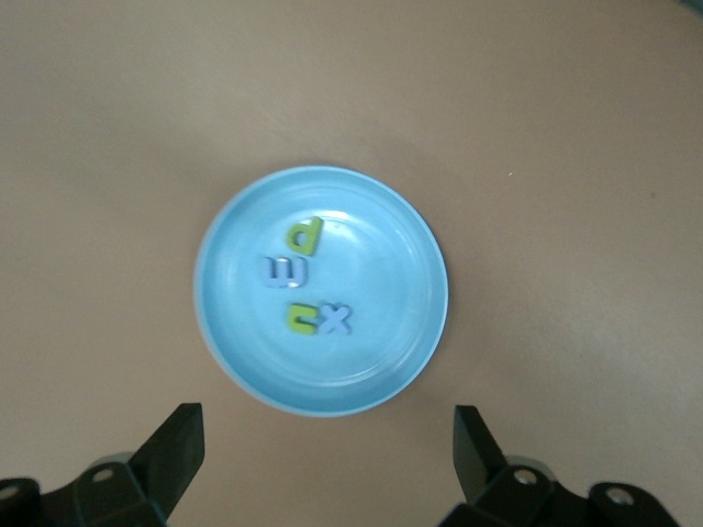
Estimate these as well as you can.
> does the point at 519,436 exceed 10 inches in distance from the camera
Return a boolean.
True
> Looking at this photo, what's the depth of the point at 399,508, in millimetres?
379 millimetres
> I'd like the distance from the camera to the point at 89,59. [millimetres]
346 millimetres
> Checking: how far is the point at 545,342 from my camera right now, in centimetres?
35.0 centimetres
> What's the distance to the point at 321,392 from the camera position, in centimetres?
35.6 centimetres
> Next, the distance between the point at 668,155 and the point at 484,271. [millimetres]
164 millimetres
